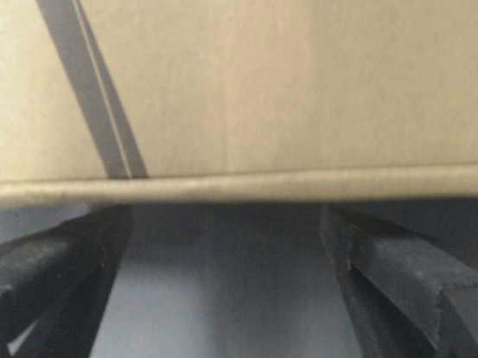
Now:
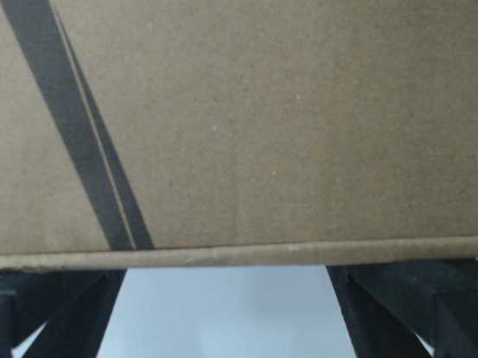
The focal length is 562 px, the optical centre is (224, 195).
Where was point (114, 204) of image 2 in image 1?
moved
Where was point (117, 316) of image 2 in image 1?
out of view
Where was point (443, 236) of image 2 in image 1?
moved
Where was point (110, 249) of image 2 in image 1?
moved
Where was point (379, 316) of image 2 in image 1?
on the gripper
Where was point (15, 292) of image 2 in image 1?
on the gripper
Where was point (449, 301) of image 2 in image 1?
on the gripper
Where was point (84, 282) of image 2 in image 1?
on the gripper
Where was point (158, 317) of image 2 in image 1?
out of view
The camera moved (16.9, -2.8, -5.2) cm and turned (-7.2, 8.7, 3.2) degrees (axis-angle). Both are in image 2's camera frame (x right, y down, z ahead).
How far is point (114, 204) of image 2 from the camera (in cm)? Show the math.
In image 1: it moved, so can't triangulate
Depth ≈ 9.2 cm
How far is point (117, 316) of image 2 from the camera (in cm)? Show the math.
In image 1: out of view, so can't triangulate
Depth ≈ 26.6 cm
